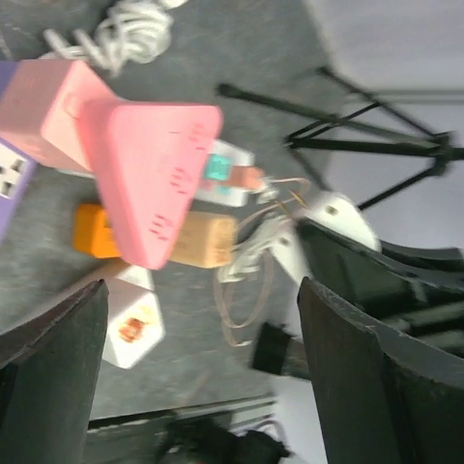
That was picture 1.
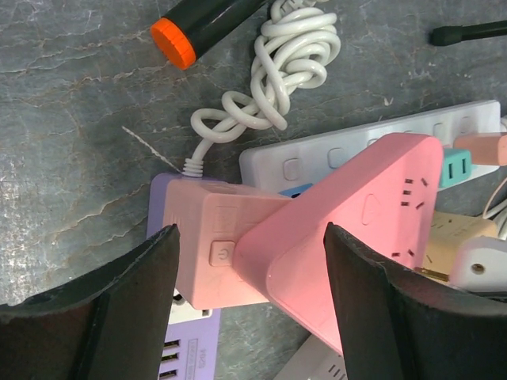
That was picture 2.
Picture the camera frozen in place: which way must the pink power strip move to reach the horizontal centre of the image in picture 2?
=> Left.
